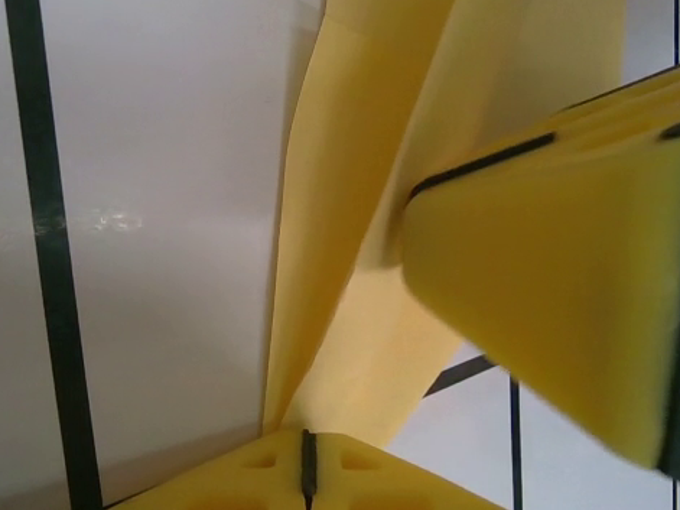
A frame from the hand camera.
In terms of distance to the camera, which is greater: point <419, 395> or point <3, 460>?
A. point <3, 460>
B. point <419, 395>
B
In terms of distance to the camera, which is greater: point <527, 476> or point <194, 341>?
A. point <527, 476>
B. point <194, 341>
A
In terms of distance to the camera, which is greater: point <549, 221> or point <351, 5>?
A. point <549, 221>
B. point <351, 5>
B
